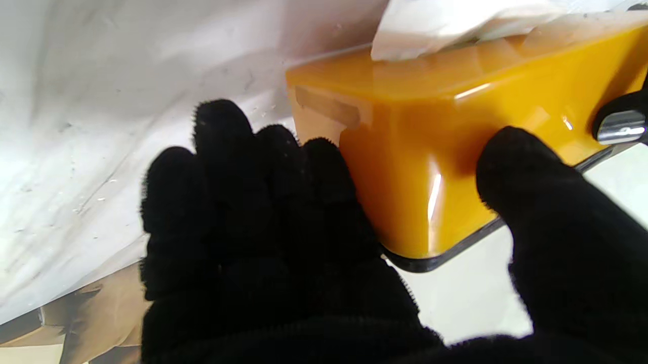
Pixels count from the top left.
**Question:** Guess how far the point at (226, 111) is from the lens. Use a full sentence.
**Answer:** The camera sees the point at (226, 111) at a depth of 0.105 m.

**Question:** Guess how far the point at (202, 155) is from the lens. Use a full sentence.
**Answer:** The camera sees the point at (202, 155) at a depth of 0.099 m.

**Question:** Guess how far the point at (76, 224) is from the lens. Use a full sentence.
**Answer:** The camera sees the point at (76, 224) at a depth of 0.232 m.

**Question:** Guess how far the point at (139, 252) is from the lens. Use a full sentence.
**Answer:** The camera sees the point at (139, 252) at a depth of 0.432 m.

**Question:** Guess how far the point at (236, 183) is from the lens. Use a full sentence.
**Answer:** The camera sees the point at (236, 183) at a depth of 0.095 m.

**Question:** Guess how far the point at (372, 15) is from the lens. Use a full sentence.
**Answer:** The camera sees the point at (372, 15) at a depth of 0.151 m.

